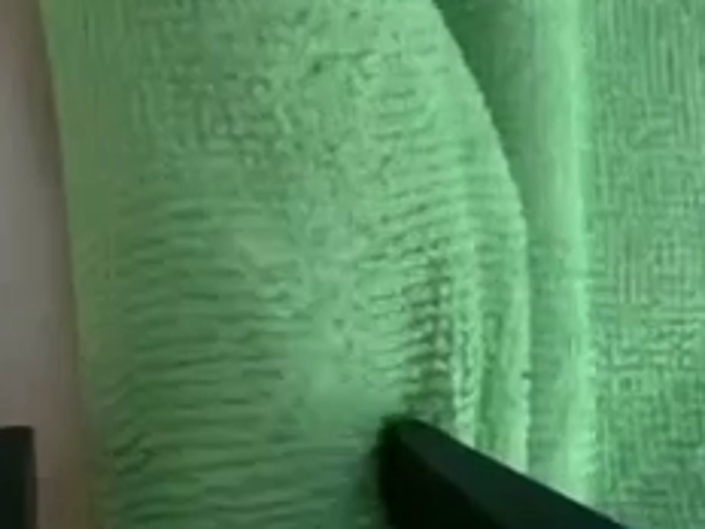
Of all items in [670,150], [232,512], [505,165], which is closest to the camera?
[232,512]

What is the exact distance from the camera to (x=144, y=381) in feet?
0.329

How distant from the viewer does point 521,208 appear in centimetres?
12.5

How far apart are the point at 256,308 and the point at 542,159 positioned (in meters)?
0.047

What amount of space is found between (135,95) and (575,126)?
0.060 metres

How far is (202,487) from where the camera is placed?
0.322ft

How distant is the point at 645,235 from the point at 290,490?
0.210ft

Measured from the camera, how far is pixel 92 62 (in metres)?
0.107

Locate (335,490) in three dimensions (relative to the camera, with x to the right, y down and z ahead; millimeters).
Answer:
(-2, 23, 100)

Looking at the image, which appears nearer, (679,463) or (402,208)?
(402,208)

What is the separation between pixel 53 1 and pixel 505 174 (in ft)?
0.184

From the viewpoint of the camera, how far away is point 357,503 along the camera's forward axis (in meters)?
0.100

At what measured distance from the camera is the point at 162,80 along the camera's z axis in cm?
10.4

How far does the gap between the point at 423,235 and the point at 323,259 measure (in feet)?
0.039

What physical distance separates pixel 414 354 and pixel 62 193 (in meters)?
0.046

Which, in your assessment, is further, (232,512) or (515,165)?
(515,165)

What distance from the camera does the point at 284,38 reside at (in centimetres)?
10.6

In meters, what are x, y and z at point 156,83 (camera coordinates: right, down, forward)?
(-0.021, -0.019, 0.104)

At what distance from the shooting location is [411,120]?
11.0cm

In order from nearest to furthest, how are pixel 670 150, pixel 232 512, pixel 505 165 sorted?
pixel 232 512 < pixel 505 165 < pixel 670 150

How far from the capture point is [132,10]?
106 mm

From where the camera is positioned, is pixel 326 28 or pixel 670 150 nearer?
pixel 326 28

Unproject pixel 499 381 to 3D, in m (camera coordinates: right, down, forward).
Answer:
(0.015, 0.013, 0.115)
